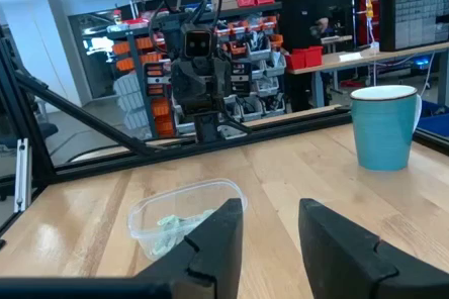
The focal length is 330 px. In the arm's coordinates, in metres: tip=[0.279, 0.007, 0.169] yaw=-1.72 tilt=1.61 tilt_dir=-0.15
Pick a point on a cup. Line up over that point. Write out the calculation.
Cup: pixel (387, 104)
Spot straight below the gripper: below the picture
Offset right in the picture ≈ 0.194 m
Offset up in the picture ≈ 0.368 m
Picture right, in the arm's axes = (cos(yaw), sin(yaw)) = (cos(-1.72), sin(-1.72)) = (-0.149, -0.989)
Picture up, in the arm's axes = (-sin(yaw), cos(yaw)) = (0.989, -0.149)
Move = offset right × picture right + offset up × picture up = 0.194 × (-0.149, -0.989) + 0.368 × (0.989, -0.149) = (0.335, -0.247) m
Goal = tip + move = (0.279, 0.007) + (0.335, -0.247) = (0.614, -0.240) m
Distance to move = √(0.335² + (-0.247)²) = 0.416 m
Lined up before the move (within 0.02 m)? 0.416 ≥ 0.02, so no
